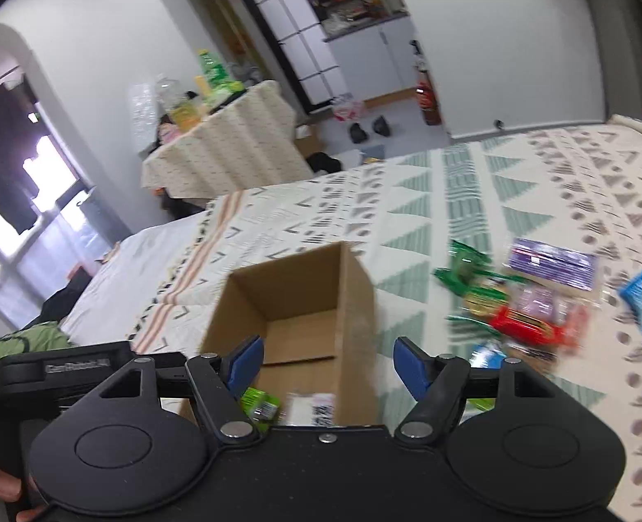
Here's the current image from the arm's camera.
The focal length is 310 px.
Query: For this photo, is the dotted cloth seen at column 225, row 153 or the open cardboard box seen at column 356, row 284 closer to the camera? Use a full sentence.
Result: The dotted cloth seen at column 225, row 153 and the open cardboard box seen at column 356, row 284 differ in depth, and the closer of them is the open cardboard box.
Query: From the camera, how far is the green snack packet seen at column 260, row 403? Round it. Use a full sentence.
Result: In camera coordinates, the green snack packet seen at column 260, row 403 has a depth of 0.27 m.
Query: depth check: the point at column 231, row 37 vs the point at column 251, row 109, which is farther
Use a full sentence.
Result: Of the point at column 231, row 37 and the point at column 251, row 109, the one farther from the camera is the point at column 231, row 37.
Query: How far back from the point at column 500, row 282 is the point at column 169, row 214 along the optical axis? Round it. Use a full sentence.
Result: The offset in depth of the point at column 169, row 214 relative to the point at column 500, row 282 is 1.32 m.
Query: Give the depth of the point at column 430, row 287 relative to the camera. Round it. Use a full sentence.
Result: The picture puts the point at column 430, row 287 at a depth of 0.34 m.
